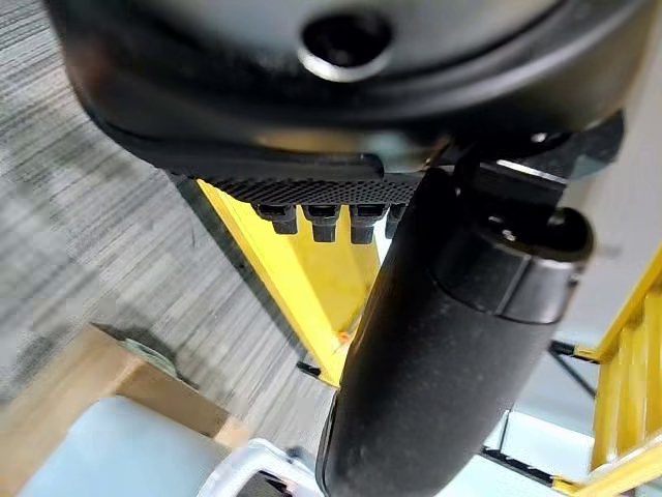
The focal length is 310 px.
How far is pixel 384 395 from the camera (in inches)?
3.00

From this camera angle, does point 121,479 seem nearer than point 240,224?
Yes

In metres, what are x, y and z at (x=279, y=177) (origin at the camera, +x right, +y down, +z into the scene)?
(-0.014, -0.018, 0.067)

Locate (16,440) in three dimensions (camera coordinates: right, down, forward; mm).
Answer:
(-549, 301, 509)

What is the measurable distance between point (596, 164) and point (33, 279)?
74.2 cm

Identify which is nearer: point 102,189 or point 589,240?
point 589,240

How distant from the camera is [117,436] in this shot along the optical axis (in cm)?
46.8

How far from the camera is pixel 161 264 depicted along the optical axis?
70.1cm

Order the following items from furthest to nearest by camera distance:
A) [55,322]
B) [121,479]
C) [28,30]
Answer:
[55,322] → [28,30] → [121,479]

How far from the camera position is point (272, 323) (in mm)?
1035

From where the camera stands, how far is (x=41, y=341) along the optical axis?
547mm

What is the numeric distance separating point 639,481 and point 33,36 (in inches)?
51.95

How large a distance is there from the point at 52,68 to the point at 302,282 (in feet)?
1.968

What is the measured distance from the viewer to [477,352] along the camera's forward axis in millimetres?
64

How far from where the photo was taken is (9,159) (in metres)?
0.481

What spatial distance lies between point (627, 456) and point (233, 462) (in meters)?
0.710

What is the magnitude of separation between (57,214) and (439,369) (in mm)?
709

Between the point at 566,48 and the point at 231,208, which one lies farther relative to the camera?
the point at 231,208

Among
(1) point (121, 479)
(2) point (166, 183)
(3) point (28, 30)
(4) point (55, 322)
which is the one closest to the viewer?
(1) point (121, 479)

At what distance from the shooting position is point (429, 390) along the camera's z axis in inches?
2.77

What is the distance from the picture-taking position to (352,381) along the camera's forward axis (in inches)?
3.36

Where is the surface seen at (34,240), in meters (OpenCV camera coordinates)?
(-0.519, -0.033, 0.522)

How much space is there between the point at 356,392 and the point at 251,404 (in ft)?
3.543
